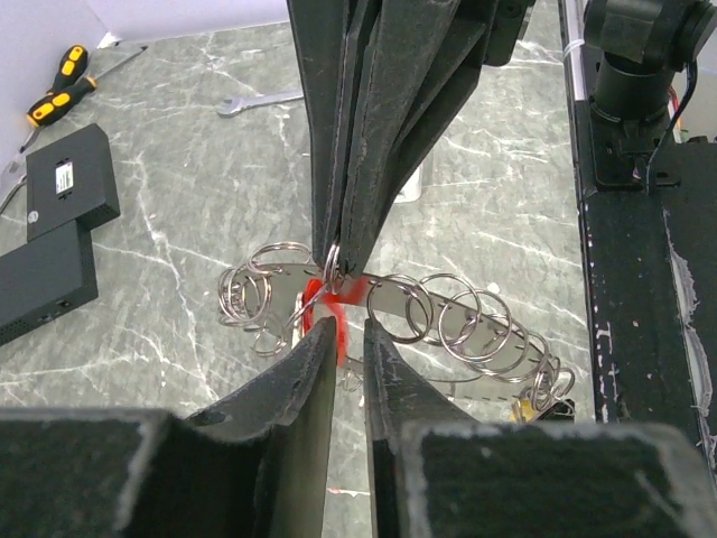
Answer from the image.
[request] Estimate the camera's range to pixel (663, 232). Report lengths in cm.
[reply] Maybe 39.3 centimetres.
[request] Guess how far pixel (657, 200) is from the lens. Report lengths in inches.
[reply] Looks like 16.1 inches.
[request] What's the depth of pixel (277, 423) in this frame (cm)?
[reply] It's roughly 7.3 centimetres from the lens.
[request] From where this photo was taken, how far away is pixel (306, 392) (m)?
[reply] Its depth is about 0.088 metres.
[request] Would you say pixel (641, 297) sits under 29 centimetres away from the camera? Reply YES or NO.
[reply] NO
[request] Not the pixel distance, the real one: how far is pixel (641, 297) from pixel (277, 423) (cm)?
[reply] The distance is about 38.0 centimetres.
